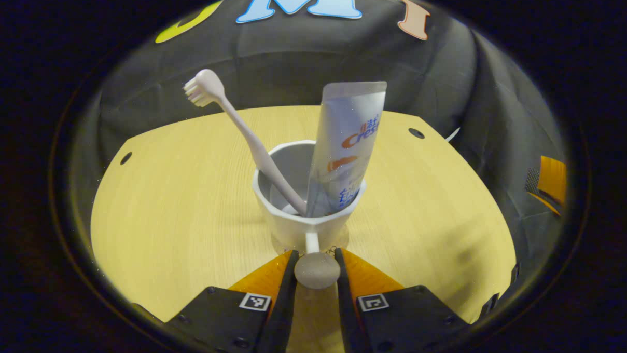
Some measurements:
Tell me how much more distant the point at column 421, row 162 is than the white cup located at column 307, row 221. Reply in plain English.
=> The front-to-back separation from the white cup located at column 307, row 221 back to the point at column 421, row 162 is 0.207 meters.
How far is the yellow wooden desktop located at column 180, row 200 away from the pale toothbrush located at column 258, row 150? Reply in plain English.
=> Straight-line distance, the yellow wooden desktop located at column 180, row 200 to the pale toothbrush located at column 258, row 150: 0.206 meters.
Give me the range from the camera to the pale toothbrush located at column 258, row 150. Reply in plain English.
=> The camera sees the pale toothbrush located at column 258, row 150 at a depth of 0.122 meters.
